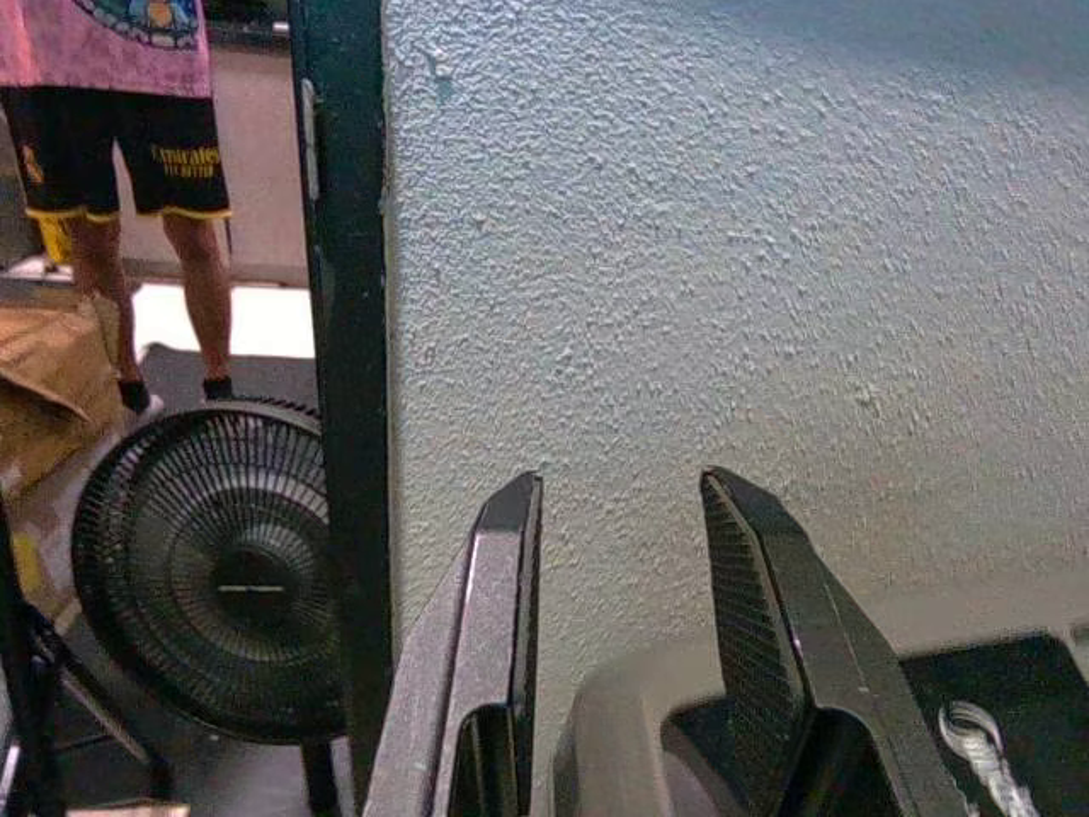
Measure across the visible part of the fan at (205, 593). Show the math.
Physical size ≈ 29.5 cm
Opposite edges: (188, 411), (218, 728)
Size in the image = sqrt((218 - 188)^2 + (728 - 411)^2) = 318 px
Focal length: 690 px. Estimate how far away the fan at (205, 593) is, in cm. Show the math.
Depth = focal length * physical size / size in the image = 690 * 29.5 / 318 = 64.0 cm
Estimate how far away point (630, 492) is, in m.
0.276
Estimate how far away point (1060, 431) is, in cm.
29.0
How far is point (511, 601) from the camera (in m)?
0.077
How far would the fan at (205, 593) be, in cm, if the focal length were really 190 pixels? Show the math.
Depth = focal length * physical size / size in the image = 190 * 29.5 / 318 = 17.6 cm
